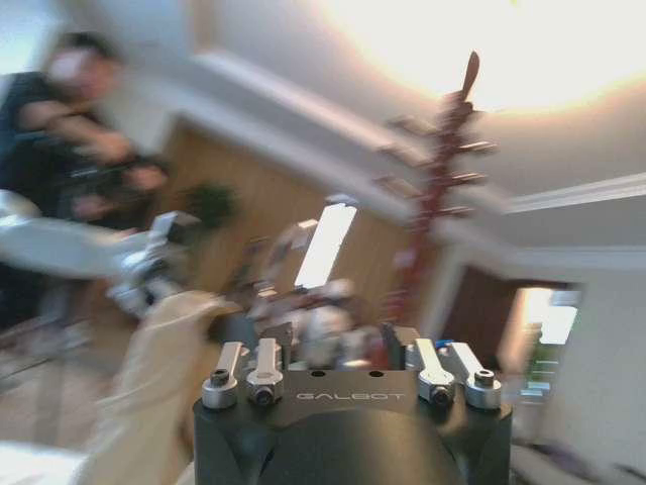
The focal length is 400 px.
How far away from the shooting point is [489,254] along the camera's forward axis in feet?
14.94

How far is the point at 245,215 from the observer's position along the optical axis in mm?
4356

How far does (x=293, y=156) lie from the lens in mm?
3860

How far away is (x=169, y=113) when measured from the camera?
3689 mm

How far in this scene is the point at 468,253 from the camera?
4.52 metres

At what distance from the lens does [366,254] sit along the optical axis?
4567 mm

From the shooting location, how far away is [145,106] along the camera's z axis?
3.63 m

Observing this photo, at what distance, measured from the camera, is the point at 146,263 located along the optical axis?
0.53 meters
